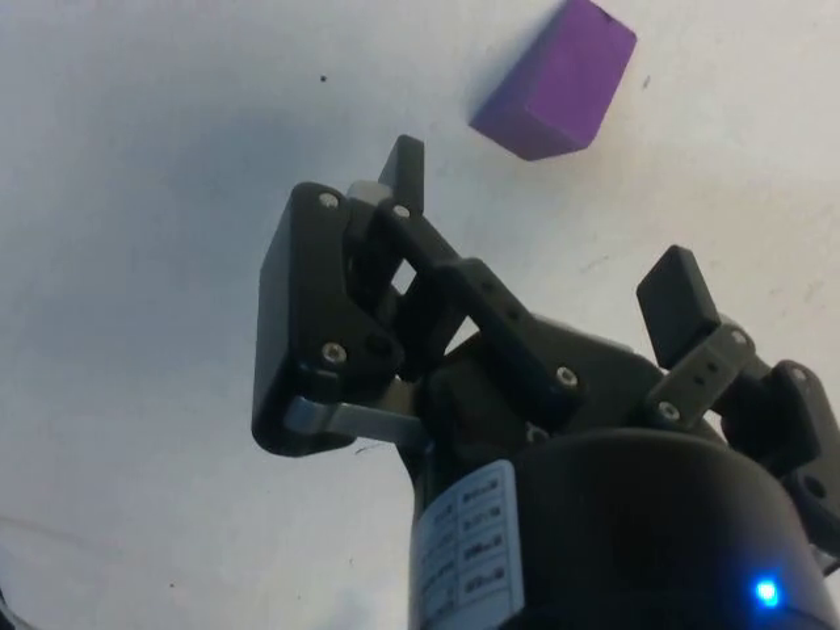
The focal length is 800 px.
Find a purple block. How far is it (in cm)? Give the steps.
Pixel: (546, 110)
Opposite edges: (524, 56), (602, 119)
Apparent size = √((602 − 524)² + (119 − 56)²) = 100 px
True size ≈ 3.4 cm
Depth = focal length × true size ÷ apparent size = 800 × 3.4 ÷ 100 = 27.2 cm
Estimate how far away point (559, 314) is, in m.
0.355
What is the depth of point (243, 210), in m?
0.314
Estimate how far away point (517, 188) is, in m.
0.306
